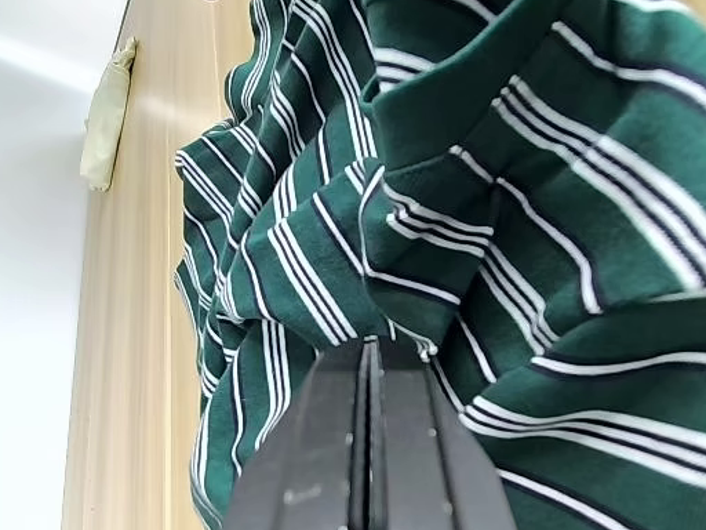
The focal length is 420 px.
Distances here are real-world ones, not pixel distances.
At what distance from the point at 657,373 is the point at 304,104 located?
0.163 metres

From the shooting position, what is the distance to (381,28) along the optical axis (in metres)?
0.096

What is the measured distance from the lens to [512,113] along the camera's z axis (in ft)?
0.331

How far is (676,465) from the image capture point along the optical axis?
0.076 meters

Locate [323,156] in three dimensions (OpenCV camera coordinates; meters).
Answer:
(-0.011, -0.041, 0.164)

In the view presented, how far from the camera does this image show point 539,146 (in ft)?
0.334

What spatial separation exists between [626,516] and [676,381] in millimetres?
30

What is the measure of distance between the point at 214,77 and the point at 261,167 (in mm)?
194

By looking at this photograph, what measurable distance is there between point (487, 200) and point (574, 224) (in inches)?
0.84

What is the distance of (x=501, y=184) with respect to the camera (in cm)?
10.7

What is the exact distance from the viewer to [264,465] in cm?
5.9

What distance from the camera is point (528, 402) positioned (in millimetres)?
92

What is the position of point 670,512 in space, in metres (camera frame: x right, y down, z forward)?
(0.062, 0.048, 0.075)

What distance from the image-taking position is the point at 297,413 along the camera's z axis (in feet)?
0.218

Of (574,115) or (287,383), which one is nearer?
(574,115)

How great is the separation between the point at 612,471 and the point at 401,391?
53 mm

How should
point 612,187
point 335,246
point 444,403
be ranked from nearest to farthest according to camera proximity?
point 444,403 → point 612,187 → point 335,246

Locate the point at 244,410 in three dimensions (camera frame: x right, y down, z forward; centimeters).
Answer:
(-3.7, 5.0, 13.9)

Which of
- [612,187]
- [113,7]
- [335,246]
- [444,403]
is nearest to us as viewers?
[444,403]

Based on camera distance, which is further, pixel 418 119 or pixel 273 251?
pixel 273 251

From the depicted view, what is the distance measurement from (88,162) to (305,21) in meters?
0.586

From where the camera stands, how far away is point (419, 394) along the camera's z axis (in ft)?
0.231

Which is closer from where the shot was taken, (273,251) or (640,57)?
(640,57)
